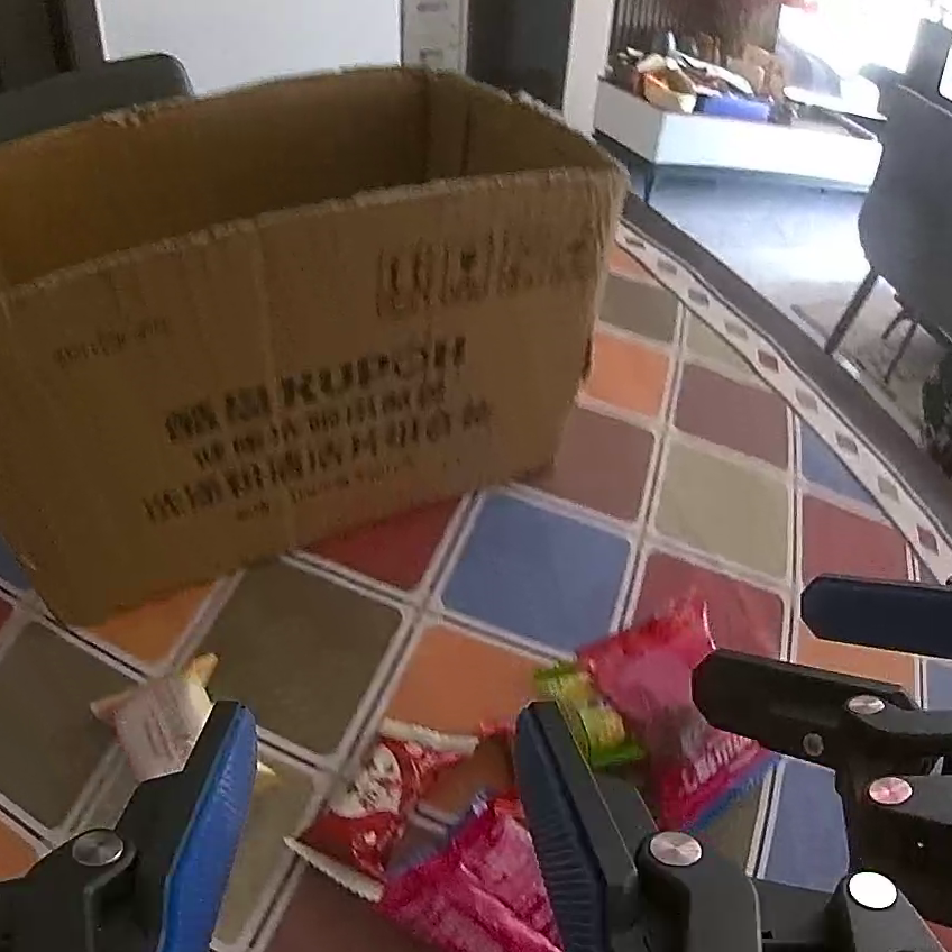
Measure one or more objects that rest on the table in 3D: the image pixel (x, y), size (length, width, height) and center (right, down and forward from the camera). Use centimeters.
1. red candy wrapper: [358, 829], [5.9, 2.9, 2.0], [-2.6, 10.1, 20.3] cm

